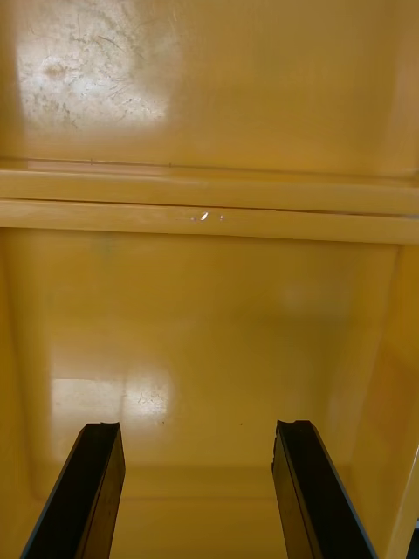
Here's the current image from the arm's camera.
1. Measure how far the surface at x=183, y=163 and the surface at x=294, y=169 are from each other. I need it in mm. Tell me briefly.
The distance is about 79 mm.
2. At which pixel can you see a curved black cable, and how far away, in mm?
I don't see a curved black cable.
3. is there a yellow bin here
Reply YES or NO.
YES.
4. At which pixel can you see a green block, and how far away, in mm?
I can't answer that: there isn't a green block in the photo.
